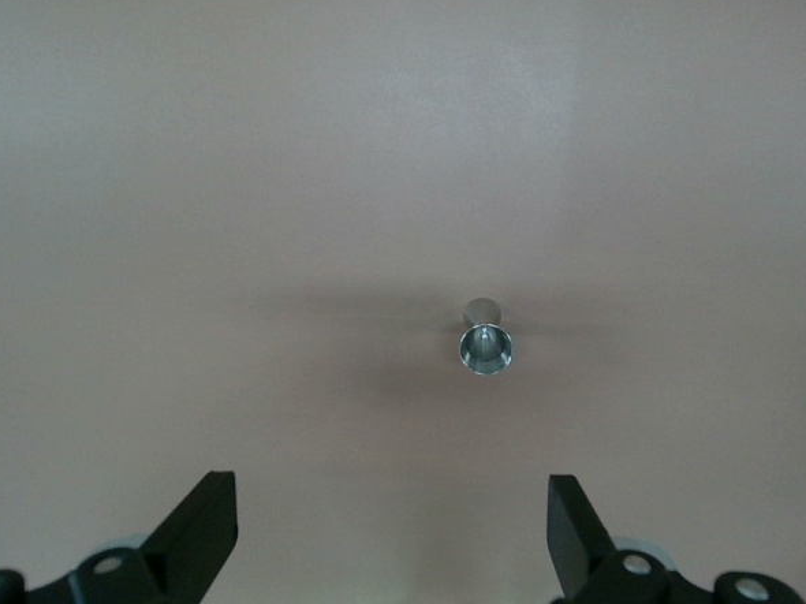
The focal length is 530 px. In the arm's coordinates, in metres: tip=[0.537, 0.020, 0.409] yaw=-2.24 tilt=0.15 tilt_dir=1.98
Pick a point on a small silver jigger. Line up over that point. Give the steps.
Small silver jigger: at (485, 345)
Where the gripper would land: (445, 254)
Error right in the image ≈ 0.040 m
Error up in the image ≈ -0.075 m
Image right, in the arm's axes = (cos(yaw), sin(yaw)) = (cos(-2.24), sin(-2.24)) = (-0.620, -0.784)
Image up, in the arm's axes = (-sin(yaw), cos(yaw)) = (0.784, -0.620)
Move = error right × image right + error up × image up = 0.040 × (-0.620, -0.784) + (-0.075) × (0.784, -0.620) = (-0.084, 0.015) m
Target = tip + move = (0.537, 0.020) + (-0.084, 0.015) = (0.453, 0.035) m
Length of the move = √((-0.084)² + 0.015²) = 0.085 m
Lined up already (within 0.02 m)? 0.085 ≥ 0.02, so no
